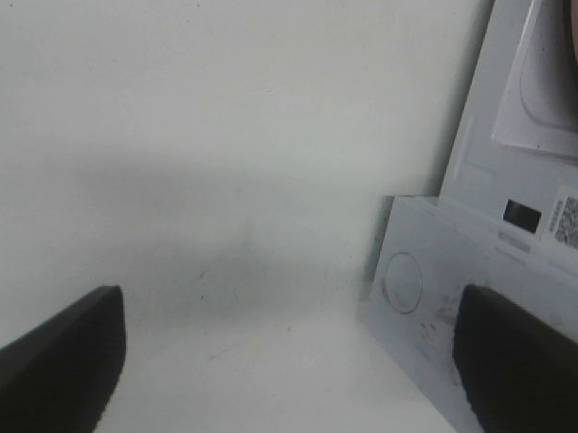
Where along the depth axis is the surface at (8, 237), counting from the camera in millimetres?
247
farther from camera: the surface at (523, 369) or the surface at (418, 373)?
surface at (418, 373)
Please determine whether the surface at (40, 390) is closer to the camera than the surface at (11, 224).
yes
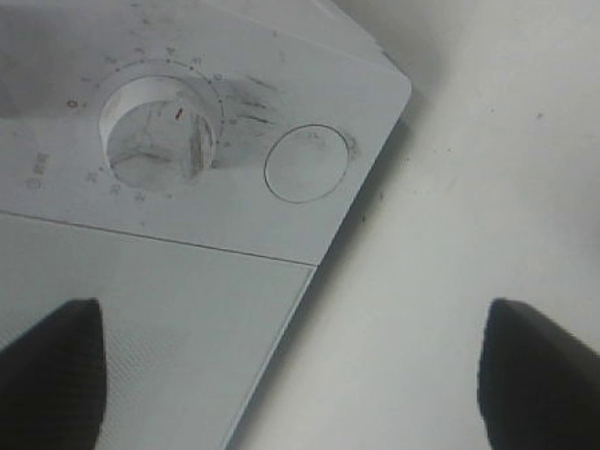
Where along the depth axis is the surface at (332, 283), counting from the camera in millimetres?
319
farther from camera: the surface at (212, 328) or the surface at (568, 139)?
surface at (212, 328)
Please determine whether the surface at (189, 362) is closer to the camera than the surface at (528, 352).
no
